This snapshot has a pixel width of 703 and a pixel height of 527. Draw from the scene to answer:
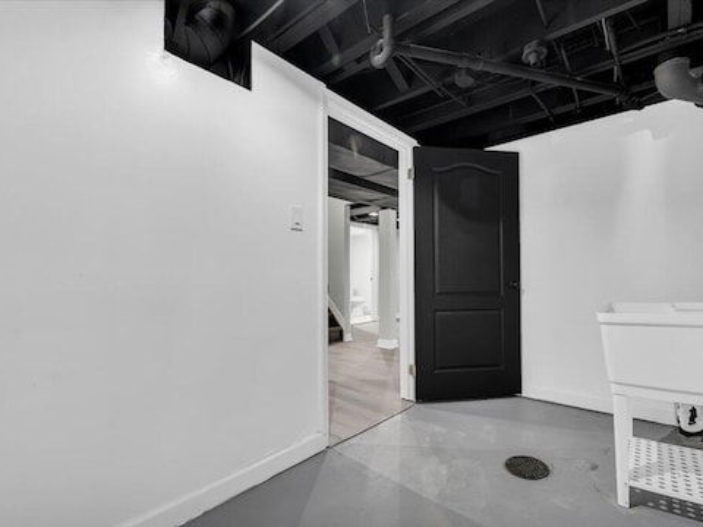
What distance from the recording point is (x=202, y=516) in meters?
1.54

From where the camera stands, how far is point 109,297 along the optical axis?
4.40 ft

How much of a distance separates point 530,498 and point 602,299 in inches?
60.0

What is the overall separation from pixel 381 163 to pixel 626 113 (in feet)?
6.34

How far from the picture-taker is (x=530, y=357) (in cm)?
273

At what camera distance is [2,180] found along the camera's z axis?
1143mm

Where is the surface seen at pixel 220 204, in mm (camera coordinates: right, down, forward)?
(-551, -256, 1662)

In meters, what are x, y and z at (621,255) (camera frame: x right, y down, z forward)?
(1.83, -0.06, 2.31)

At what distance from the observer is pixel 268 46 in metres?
1.87

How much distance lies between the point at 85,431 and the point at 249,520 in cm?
68

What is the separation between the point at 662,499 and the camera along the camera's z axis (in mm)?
1434

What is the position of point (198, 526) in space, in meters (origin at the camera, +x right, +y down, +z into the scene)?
(-0.57, 1.00, 1.48)

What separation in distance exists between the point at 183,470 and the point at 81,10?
64.9 inches

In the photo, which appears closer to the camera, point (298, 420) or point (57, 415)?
point (57, 415)

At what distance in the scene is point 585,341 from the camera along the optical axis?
2.47 m

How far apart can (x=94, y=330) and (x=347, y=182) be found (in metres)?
3.29

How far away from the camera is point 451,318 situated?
2730 mm

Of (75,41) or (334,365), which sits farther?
(334,365)

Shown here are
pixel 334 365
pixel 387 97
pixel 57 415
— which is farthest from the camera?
pixel 334 365

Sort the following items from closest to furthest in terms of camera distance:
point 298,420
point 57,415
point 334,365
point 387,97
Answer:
point 57,415 < point 298,420 < point 387,97 < point 334,365

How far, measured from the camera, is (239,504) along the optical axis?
5.27ft

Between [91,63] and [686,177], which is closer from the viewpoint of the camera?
[91,63]

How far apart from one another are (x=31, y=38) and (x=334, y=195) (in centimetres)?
408
